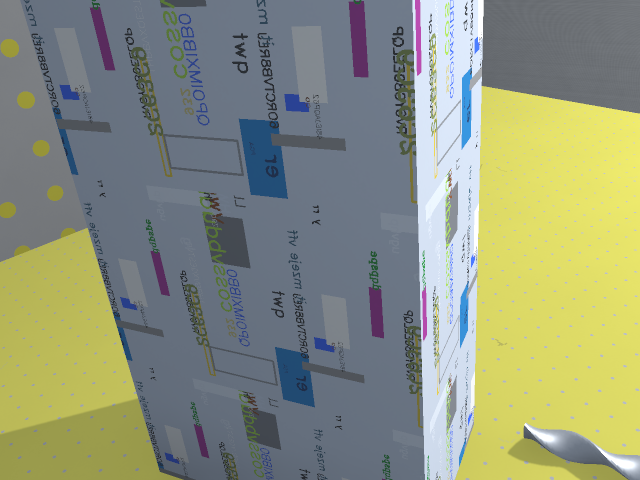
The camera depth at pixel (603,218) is 364 millimeters.
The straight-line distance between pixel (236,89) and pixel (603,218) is 282 millimeters.
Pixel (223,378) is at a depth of 193 millimeters.
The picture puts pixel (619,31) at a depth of 2432 millimeters.
